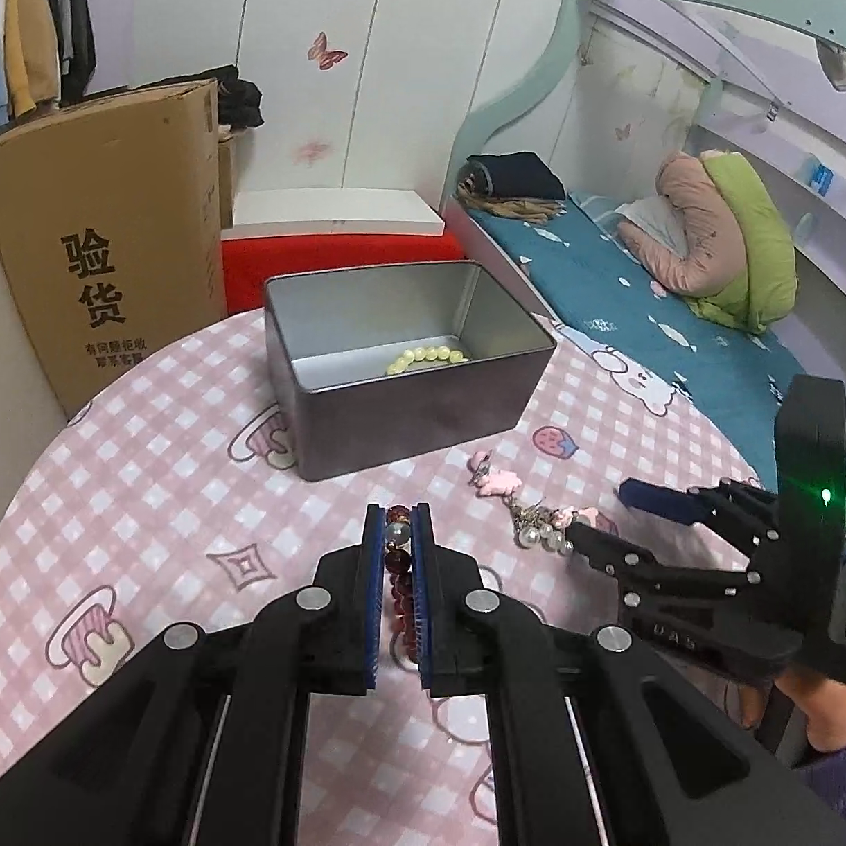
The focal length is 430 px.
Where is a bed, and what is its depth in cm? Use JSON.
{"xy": [657, 297], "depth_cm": 115.4}
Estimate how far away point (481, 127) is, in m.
1.279
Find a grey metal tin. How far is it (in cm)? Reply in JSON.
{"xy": [410, 389], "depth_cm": 19.7}
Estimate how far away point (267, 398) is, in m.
0.257
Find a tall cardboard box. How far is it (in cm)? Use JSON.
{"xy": [112, 237], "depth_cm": 60.9}
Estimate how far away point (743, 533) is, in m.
0.167
